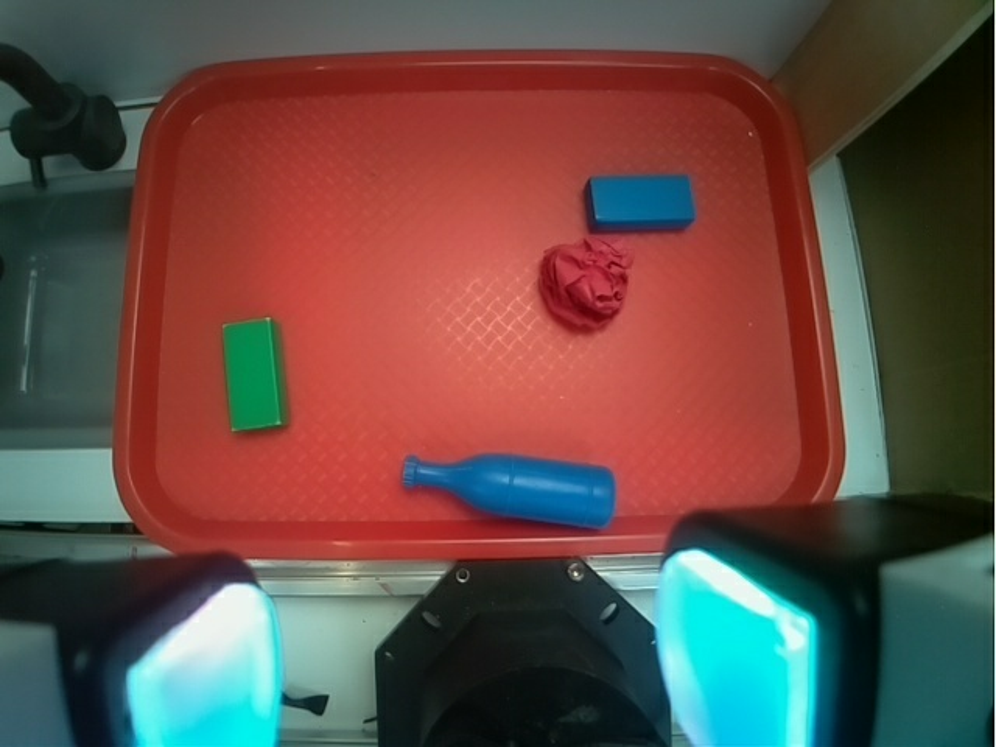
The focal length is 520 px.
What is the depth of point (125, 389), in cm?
29.5
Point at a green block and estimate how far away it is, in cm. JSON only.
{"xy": [254, 375], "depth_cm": 30.2}
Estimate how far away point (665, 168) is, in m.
0.329
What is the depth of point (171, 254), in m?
0.322
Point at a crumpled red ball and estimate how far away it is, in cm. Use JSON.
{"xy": [585, 284], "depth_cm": 30.3}
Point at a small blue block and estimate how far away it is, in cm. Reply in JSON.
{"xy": [640, 204], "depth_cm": 31.5}
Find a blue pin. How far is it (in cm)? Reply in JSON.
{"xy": [514, 489], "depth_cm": 27.5}
